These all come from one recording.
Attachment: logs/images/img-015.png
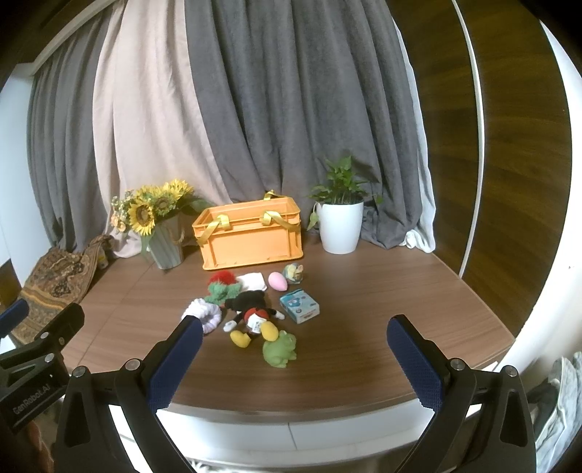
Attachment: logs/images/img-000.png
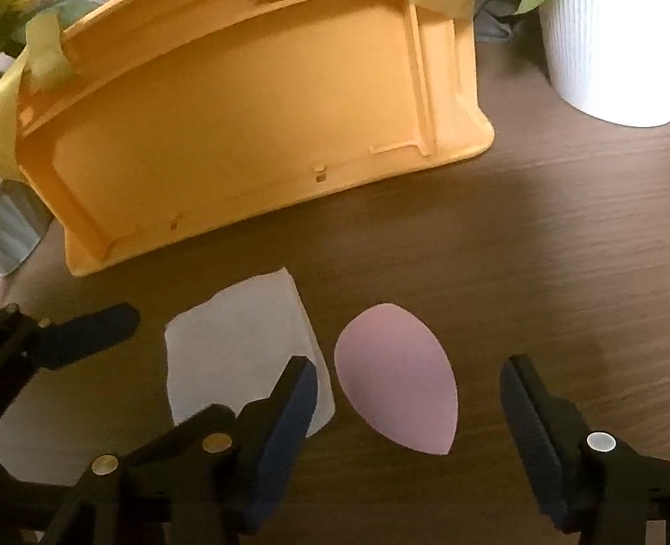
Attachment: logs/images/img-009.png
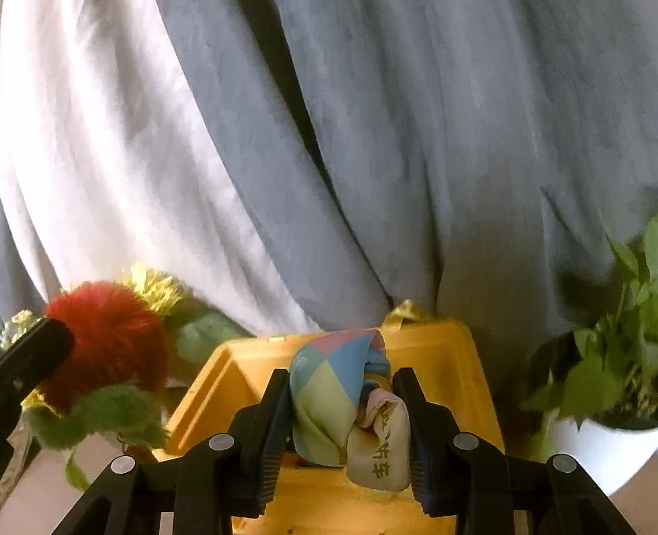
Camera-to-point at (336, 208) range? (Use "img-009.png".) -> The depth is 31.8 centimetres.
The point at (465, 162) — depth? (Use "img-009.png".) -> It's 23.1 centimetres away.
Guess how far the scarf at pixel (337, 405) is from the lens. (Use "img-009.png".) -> 9.8 centimetres.
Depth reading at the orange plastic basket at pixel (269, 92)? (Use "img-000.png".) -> Looks like 17.7 centimetres.
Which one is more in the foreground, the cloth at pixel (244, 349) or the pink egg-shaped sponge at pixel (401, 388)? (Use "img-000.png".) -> The nearer one is the pink egg-shaped sponge.
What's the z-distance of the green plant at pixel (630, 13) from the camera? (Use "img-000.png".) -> Roughly 13.9 centimetres.
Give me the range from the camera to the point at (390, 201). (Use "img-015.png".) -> 62.4 centimetres, roughly.
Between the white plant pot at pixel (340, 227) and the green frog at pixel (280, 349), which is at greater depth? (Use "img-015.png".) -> The white plant pot, it's more distant.
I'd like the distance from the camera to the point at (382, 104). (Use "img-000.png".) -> 19.0 centimetres from the camera.
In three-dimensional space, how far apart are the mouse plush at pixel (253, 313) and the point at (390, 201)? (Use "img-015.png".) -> The distance is about 50.9 centimetres.
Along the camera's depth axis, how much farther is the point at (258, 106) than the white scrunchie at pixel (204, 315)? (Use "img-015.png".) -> Something like 19.5 centimetres.
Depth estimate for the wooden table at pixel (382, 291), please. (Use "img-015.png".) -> I'd say 48.3 centimetres.
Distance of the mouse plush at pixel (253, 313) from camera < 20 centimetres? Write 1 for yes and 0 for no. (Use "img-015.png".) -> 0
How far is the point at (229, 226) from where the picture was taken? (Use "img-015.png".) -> It's about 55.3 centimetres away.
